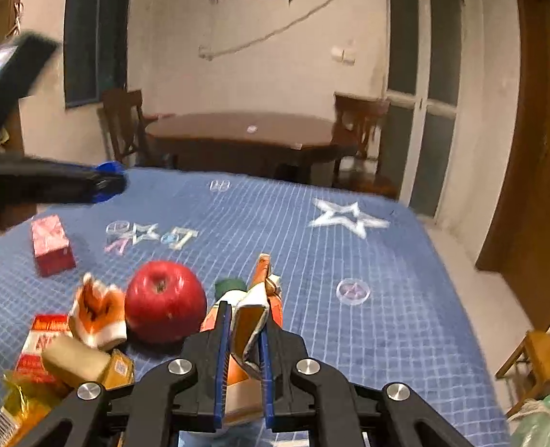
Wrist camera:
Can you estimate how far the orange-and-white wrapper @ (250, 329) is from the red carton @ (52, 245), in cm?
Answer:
35.0 centimetres.
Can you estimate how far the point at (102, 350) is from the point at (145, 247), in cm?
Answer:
20.1 centimetres.
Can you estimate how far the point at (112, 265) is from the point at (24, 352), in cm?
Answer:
18.2 centimetres.
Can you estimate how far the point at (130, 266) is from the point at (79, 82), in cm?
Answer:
178.6 centimetres.
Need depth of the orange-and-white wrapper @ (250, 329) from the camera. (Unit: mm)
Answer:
103 millimetres.
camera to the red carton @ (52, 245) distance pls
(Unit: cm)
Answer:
30.9 centimetres.
